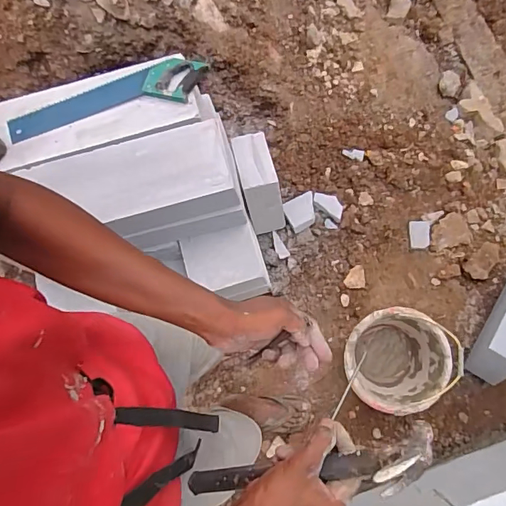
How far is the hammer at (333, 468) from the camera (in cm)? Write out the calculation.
Edge pixels: (191, 491), (433, 436)
True size parallel to the image plane ~ 26.8 cm
Apparent size = sqrt((433 - 191)**2 + (491 - 436)**2) = 248 px
Focal length ~ 450 px
Distance = focal length * true size / apparent size = 450 * 26.8 / 248 = 48.6 cm
